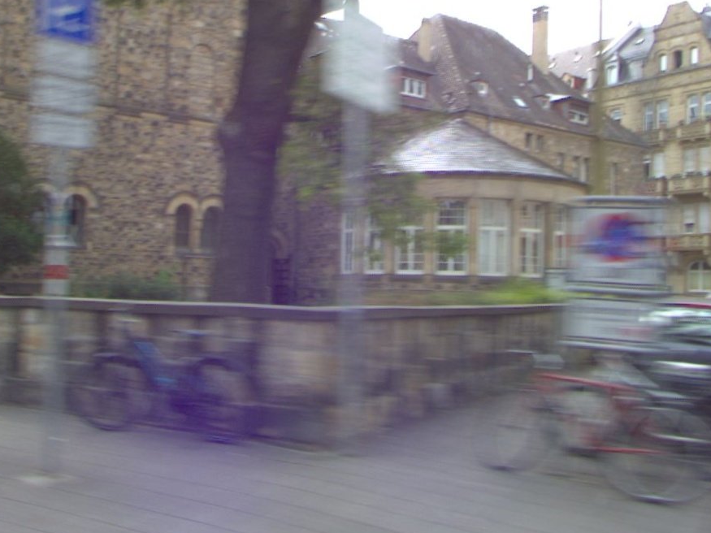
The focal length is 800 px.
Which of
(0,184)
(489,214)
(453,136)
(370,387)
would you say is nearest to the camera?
(370,387)

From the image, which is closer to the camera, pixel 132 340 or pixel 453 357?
pixel 132 340

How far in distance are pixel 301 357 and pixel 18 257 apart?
54.7 feet

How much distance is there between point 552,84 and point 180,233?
2651 cm

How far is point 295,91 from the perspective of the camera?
11102mm

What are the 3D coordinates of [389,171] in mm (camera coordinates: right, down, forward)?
(543, -1509, 13095)

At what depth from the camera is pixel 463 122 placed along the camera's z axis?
31814 mm

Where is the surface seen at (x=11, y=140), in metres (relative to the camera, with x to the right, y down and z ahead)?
(-9.39, -3.28, 21.15)

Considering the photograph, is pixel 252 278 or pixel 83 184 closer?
pixel 252 278

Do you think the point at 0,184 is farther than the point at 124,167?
No

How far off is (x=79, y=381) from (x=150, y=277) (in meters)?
19.6

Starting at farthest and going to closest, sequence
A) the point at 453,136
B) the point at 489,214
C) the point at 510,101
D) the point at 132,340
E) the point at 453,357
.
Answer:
the point at 510,101, the point at 453,136, the point at 489,214, the point at 453,357, the point at 132,340

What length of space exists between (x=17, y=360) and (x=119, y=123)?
1815 cm

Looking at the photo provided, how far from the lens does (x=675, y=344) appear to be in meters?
7.55

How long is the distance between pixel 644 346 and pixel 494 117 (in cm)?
3218

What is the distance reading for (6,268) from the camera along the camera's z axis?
2045 centimetres

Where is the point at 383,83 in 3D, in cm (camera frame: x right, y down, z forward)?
(23, -150, 681)

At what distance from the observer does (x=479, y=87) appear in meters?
38.4

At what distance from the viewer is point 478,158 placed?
2832 centimetres

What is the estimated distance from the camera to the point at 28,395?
8.04 m

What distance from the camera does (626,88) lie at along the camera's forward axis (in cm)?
6000

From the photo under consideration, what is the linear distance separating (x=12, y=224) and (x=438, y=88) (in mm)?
24159

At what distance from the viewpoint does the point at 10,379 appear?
8.18 meters
